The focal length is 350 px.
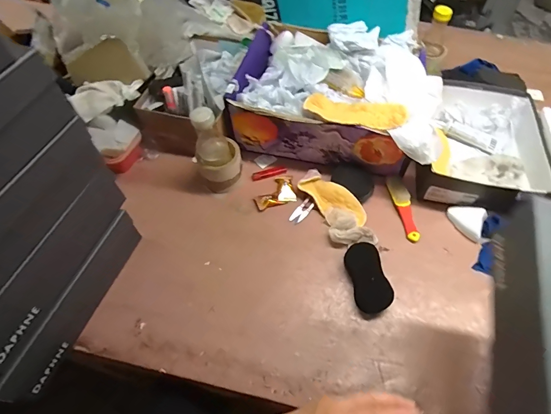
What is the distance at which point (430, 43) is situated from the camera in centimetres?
88.1

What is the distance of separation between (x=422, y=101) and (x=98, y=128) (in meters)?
0.66

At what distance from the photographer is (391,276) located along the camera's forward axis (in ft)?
2.11

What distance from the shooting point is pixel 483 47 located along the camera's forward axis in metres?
1.07

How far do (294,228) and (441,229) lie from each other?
0.31 m

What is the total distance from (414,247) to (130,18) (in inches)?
29.90

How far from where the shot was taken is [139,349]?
23.80 inches

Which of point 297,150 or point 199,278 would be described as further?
point 297,150

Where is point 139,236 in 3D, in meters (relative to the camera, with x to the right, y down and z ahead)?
(-0.257, 0.057, 0.713)

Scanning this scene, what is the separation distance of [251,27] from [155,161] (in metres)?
0.41

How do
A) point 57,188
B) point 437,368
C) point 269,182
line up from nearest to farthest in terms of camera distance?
point 57,188
point 437,368
point 269,182

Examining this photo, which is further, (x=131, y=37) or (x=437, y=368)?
(x=131, y=37)

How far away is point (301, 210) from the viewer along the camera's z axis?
0.73 m

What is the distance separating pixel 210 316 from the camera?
2.071 feet

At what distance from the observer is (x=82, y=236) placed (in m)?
0.57

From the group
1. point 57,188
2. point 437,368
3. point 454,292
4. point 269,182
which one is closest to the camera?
point 57,188

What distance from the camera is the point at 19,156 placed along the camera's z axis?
1.402 feet

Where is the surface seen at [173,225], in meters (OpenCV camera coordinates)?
(-0.201, 0.038, 0.741)

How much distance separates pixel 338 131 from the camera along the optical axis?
27.59 inches

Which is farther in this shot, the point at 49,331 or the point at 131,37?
the point at 131,37

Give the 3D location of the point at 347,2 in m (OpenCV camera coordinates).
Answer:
(0.168, -0.473, 0.796)

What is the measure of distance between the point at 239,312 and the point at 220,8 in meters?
0.77

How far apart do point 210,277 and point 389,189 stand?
408 mm
